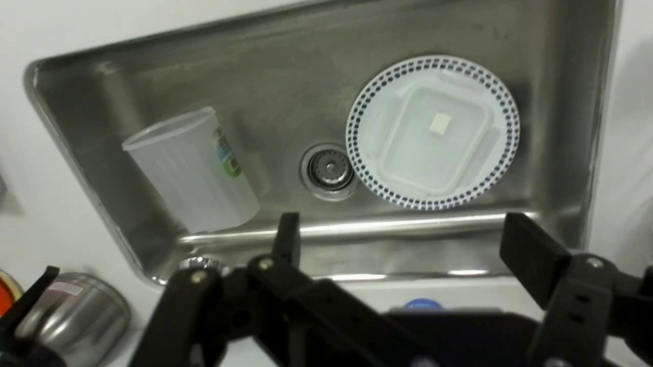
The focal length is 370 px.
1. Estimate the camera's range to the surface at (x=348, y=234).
70.8 cm
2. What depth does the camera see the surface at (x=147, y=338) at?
8.5 cm
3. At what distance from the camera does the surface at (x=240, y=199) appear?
69.8 cm
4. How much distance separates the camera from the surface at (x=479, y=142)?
59.1 cm
